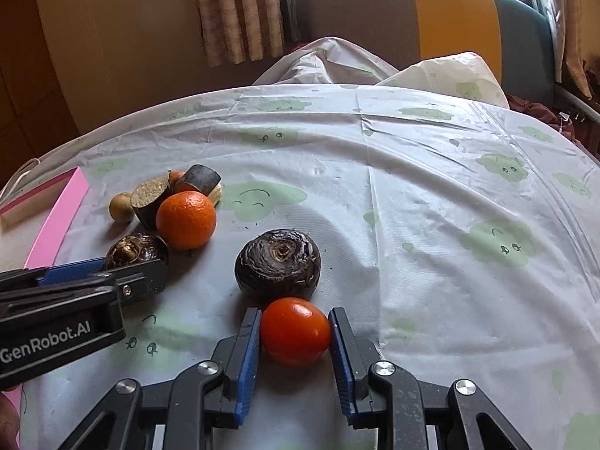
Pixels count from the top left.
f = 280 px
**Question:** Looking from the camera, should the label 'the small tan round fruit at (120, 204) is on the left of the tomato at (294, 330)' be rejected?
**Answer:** no

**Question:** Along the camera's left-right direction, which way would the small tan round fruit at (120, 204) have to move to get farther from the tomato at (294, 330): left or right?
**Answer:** left

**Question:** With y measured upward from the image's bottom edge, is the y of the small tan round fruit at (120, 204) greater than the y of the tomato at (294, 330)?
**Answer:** yes

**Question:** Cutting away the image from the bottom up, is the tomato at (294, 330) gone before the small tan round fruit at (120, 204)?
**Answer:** yes

